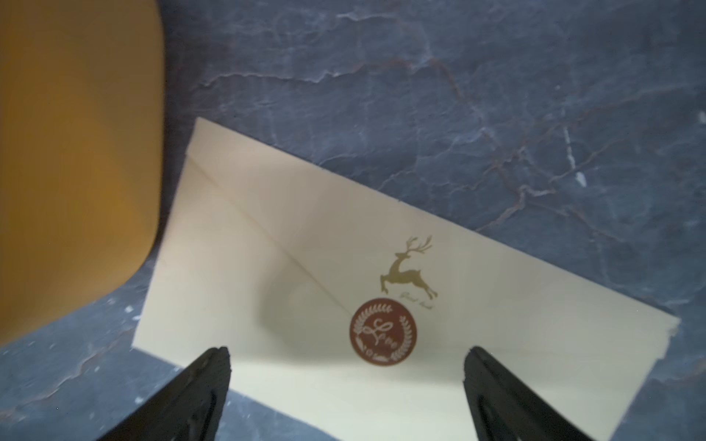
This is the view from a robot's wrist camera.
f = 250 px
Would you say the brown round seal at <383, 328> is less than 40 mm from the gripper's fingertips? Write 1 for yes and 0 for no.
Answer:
1
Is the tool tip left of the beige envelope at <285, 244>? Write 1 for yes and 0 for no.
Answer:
0
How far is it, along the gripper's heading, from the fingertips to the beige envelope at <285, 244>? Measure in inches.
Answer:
1.3 in
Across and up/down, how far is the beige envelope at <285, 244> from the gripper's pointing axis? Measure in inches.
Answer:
left: 1.1 in and up: 1.1 in
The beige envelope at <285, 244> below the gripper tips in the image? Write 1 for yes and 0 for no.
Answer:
0
